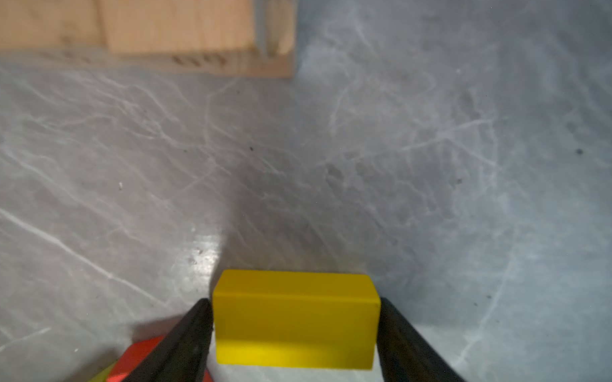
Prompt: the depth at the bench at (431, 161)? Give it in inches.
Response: 3.4 in.

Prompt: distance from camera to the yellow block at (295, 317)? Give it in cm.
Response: 8.2 cm.

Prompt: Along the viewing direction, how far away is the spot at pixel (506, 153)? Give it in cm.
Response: 8.6 cm.

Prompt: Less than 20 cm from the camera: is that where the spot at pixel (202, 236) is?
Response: Yes.

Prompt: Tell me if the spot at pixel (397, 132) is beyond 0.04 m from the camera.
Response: Yes.

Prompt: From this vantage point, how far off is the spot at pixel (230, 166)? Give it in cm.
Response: 8.4 cm.

